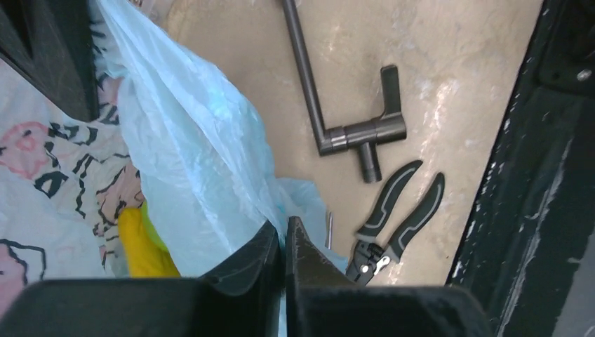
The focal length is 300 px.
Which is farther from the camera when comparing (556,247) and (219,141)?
(556,247)

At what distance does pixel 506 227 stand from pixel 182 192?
31.6 centimetres

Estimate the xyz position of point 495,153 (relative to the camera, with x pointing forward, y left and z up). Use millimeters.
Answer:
(307, -199, 18)

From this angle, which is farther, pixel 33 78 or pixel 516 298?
pixel 516 298

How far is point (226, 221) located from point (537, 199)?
0.316 metres

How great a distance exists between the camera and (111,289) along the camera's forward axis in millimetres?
32

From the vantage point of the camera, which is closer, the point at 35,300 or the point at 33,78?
the point at 35,300

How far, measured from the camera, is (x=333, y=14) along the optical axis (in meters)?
0.314

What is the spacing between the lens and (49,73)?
0.142 m

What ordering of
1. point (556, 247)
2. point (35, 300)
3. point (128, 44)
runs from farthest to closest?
point (556, 247) → point (128, 44) → point (35, 300)

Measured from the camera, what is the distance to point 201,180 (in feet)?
0.487

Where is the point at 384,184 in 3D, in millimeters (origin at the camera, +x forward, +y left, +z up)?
(319, -87, -15)

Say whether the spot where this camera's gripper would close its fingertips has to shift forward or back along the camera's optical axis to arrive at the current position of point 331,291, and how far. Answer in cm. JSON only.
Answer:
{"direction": "back", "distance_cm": 11.6}

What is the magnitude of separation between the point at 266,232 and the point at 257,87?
243mm

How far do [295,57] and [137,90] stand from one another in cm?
18.7

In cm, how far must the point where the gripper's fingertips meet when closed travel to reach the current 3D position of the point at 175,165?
6.4

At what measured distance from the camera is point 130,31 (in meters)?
0.133

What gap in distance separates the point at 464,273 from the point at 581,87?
0.217 meters

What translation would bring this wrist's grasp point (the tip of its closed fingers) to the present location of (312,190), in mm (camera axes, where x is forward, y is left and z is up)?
(167, -19, 4)

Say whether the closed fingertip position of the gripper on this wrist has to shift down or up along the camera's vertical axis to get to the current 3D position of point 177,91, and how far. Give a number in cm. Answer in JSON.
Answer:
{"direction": "up", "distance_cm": 6.1}

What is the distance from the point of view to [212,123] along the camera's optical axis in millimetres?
138

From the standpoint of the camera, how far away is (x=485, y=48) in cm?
30.3

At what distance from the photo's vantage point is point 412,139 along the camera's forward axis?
0.315 m

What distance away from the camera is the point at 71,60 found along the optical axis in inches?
5.33

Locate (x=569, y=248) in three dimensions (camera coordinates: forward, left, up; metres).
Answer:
(0.302, -0.270, -0.078)

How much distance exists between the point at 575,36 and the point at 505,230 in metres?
0.200

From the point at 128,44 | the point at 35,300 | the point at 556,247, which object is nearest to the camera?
the point at 35,300
